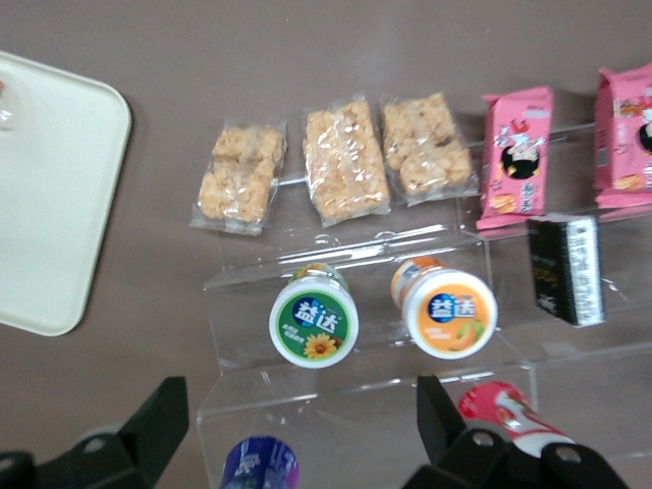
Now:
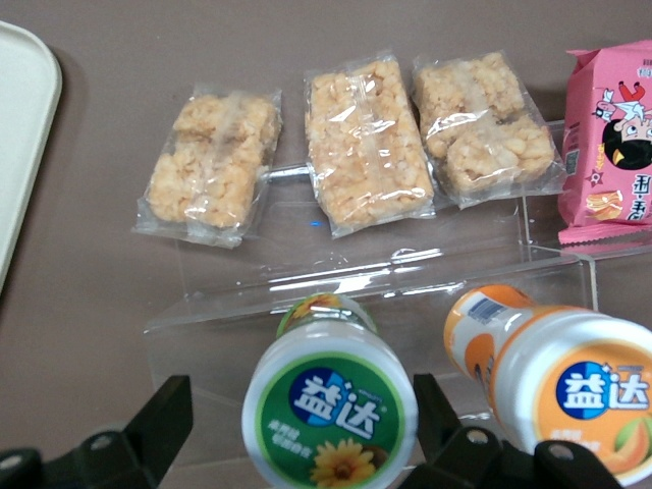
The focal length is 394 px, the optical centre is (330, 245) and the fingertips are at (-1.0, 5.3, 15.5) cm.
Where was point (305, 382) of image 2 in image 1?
[300, 305]
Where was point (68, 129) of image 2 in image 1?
[136, 153]
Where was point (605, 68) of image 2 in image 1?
[502, 112]
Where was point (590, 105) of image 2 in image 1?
[492, 136]
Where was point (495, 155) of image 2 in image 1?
[430, 170]
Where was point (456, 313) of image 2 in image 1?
[398, 274]
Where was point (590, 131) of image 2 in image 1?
[493, 154]
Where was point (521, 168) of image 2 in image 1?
[447, 179]
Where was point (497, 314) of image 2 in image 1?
[414, 273]
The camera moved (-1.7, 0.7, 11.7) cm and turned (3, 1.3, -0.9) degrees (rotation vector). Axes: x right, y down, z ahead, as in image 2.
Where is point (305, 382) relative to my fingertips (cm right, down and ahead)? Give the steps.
Match in image 1: (300, 305)
Lens distortion: small
Corrected for the turn = (300, 305) rotated by (-3, -1.3, 0.9) degrees = (290, 326)
Shift in y = 326 - 382 = -56 px
Pixels from centre = 326 - 245 = 81 px
Depth = (focal length × move down - pixels from centre × move ahead) / shift = (394 × 0.7 - 81 × 11.7) / (-56) = (275.8 - 947.7) / (-56) = -671.9 / (-56) = 12.0 cm
Right of the camera = (x - centre x) × depth / focal length = (305 - 330) × 12.0 / 394 = -0.8 cm
Down from the camera = (y - centre y) × depth / focal length = (382 - 245) × 12.0 / 394 = 4.2 cm
Offset = (right, down, depth) - fingertips = (-0.8, 4.2, 12.0) - (-1.0, 5.3, 15.5) = (0.2, -1.1, -3.5) cm
Between the fingers? maybe
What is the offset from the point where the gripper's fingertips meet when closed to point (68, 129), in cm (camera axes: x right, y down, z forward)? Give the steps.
Match in image 1: (136, 153)
Lens distortion: small
Corrected for the turn = (136, 153) rotated by (-3, -1.3, 0.9) degrees = (128, 170)
Shift in x = 128 - 68 = 60 px
Pixels from centre = 128 - 330 = -202 px
Depth = (focal length × move right - pixels from centre × move ahead) / shift = (394 × (-1.7) - (-202) × 11.7) / 60 = (-669.8 - (-2363.4)) / 60 = 1693.6 / 60 = 28.2 cm
Right of the camera ≈ -19.0 cm
Down from the camera ≈ -8.4 cm
Offset = (right, down, depth) - fingertips = (-19.0, -8.4, 28.2) - (-1.0, 5.3, 15.5) = (-18.0, -13.7, 12.7) cm
Between the fingers? no
